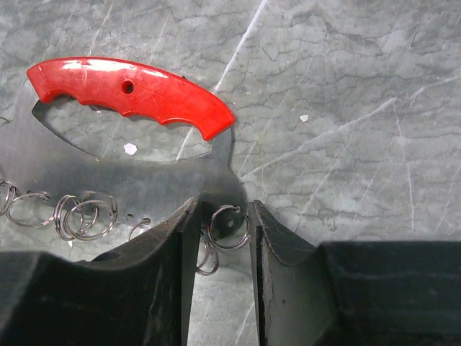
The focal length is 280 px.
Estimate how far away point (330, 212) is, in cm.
15.1
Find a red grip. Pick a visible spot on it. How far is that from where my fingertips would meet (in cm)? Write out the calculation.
Where the fingertips would meet: pixel (230, 203), depth ≈ 14.9 cm
Red grip: pixel (132, 88), depth ≈ 15.4 cm
Ahead = object depth − fingertip depth = 15.4 − 14.9 = 0.5 cm
Right of the fingertips ≈ -5.4 cm
Down from the fingertips ≈ -6.2 cm
Straight-line distance = √(ahead² + right² + down²) = √(0.5² + (-5.4)² + (-6.2)²) = 8.2 cm
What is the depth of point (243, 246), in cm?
15.7
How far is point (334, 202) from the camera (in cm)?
15.0
